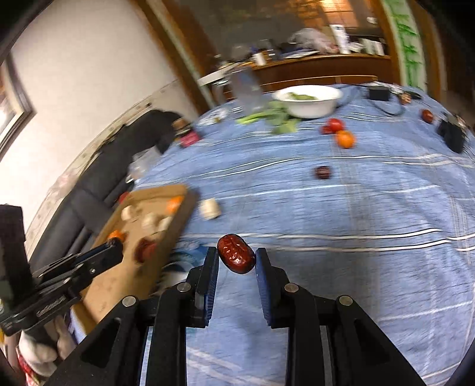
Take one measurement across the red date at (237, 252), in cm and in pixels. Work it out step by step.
Real span ~ 2.0 cm
Edges: (224, 264), (247, 244)
Span in the image = sqrt((247 - 224)**2 + (264 - 244)**2) = 30 px
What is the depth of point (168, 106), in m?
1.399
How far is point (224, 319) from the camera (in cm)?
16.0
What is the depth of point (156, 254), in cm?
22.5
